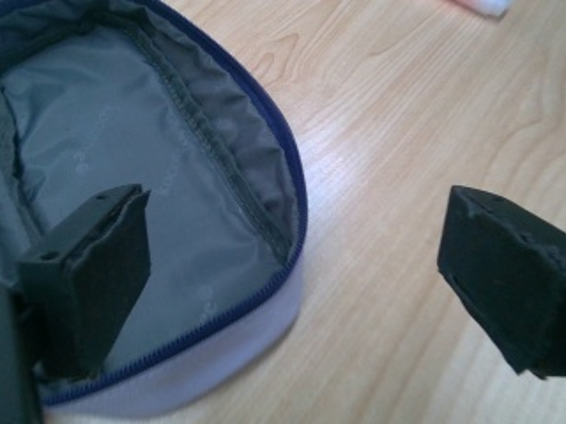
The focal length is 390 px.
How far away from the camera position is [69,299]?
69 mm

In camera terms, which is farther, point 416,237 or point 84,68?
point 84,68

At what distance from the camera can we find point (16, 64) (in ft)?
0.729

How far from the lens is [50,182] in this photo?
194mm

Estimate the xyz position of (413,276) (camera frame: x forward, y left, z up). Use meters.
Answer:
(0.189, -0.063, -0.032)

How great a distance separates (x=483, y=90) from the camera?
0.247m

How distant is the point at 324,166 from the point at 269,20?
4.81 inches

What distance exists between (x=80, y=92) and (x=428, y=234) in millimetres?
211

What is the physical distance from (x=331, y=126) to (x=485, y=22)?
154 mm

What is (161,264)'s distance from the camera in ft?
0.592

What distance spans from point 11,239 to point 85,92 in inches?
3.78

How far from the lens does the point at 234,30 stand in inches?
10.08

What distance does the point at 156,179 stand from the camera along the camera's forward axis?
0.655 feet

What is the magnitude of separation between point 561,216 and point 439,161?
69mm

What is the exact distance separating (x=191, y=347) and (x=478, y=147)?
0.193 meters

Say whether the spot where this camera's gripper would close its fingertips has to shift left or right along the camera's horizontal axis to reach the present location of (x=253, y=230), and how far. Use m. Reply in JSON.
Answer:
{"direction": "left", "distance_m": 0.020}

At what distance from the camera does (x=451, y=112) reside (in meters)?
0.238

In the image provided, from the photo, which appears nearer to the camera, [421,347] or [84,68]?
[421,347]

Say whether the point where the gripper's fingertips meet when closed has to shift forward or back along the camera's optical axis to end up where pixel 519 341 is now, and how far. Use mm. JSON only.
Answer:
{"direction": "back", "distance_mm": 34}

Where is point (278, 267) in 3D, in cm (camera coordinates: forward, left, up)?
(17.5, 0.2, -2.5)

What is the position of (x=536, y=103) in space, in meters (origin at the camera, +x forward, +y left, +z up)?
(0.246, -0.160, 0.069)

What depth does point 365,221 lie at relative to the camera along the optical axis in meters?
0.200

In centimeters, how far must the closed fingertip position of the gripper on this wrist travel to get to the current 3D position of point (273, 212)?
7.7

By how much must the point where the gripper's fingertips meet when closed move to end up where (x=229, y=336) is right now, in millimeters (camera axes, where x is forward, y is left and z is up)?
(26, 26, -43)

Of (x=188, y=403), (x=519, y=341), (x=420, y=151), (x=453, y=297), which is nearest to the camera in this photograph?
(x=519, y=341)

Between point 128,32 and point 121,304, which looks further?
point 128,32

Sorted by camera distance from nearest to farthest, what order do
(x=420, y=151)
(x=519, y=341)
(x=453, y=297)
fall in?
(x=519, y=341) → (x=453, y=297) → (x=420, y=151)
